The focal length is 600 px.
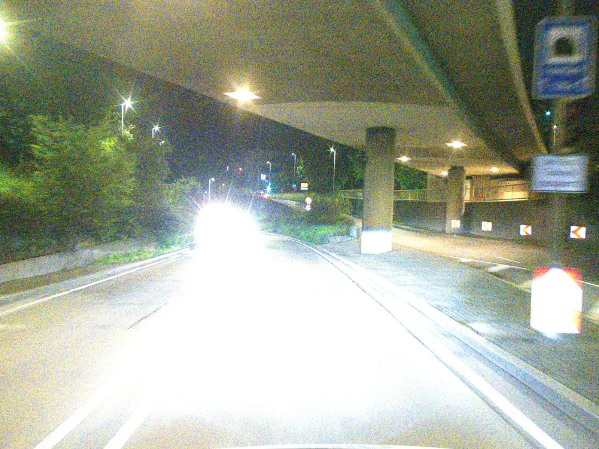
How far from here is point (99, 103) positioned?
4585cm

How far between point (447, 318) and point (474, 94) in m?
15.2

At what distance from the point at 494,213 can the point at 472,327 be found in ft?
112

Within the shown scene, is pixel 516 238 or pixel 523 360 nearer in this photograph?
pixel 523 360

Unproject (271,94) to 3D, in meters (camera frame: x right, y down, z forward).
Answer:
(-0.92, -4.08, 19.85)

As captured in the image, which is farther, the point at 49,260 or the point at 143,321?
the point at 49,260

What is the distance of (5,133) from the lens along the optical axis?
36.0 meters

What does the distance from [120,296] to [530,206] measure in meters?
29.0

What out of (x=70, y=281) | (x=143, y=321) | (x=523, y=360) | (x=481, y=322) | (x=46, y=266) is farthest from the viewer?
(x=46, y=266)

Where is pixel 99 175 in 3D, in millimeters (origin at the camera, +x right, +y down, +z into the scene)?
(-6040, -1417, 18382)

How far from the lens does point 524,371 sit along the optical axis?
19.9 ft

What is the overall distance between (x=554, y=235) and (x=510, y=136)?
5804mm

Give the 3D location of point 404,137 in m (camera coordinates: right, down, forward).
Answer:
(5.06, -4.04, 29.11)

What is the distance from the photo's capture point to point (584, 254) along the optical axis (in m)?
24.5

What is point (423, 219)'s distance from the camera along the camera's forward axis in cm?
5110

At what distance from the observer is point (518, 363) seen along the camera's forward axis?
245 inches

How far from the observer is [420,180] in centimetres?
6741

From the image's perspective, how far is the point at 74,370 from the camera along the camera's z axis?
6.38 m

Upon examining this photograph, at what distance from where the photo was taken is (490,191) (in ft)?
171

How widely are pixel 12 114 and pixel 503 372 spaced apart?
37.6 meters

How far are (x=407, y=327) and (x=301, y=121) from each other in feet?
57.4

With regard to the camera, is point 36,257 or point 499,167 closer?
point 36,257

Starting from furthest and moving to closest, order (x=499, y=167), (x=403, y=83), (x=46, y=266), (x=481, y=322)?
(x=499, y=167) → (x=403, y=83) → (x=46, y=266) → (x=481, y=322)
